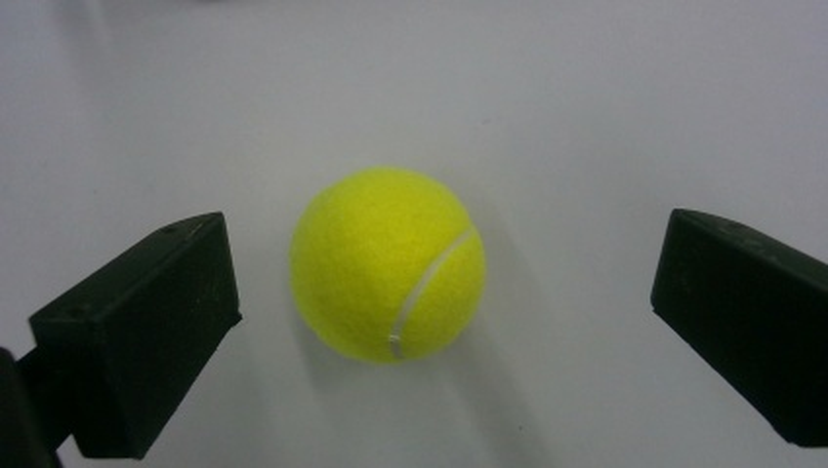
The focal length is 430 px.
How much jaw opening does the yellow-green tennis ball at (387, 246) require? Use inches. 2.4 inches, roughly.
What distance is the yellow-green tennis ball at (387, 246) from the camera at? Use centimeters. It's about 11.9 centimeters away.
